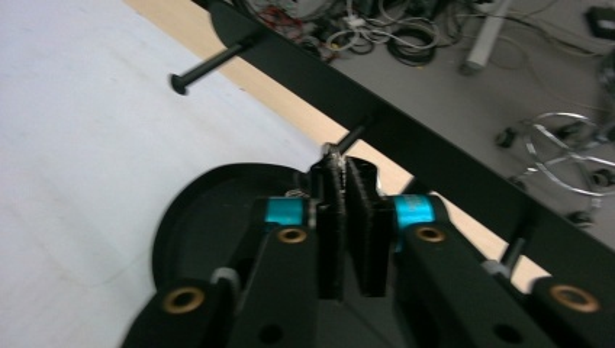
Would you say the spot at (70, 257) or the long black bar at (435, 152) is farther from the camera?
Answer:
The spot at (70, 257) is further.
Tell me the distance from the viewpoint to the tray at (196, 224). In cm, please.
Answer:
It's 28.6 centimetres away.
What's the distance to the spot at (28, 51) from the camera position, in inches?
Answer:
14.9 inches or so.
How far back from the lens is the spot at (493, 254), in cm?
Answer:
Depth: 29.7 centimetres.
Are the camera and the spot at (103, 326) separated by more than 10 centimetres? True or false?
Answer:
true
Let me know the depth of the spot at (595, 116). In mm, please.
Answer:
I'd estimate 1362 millimetres.
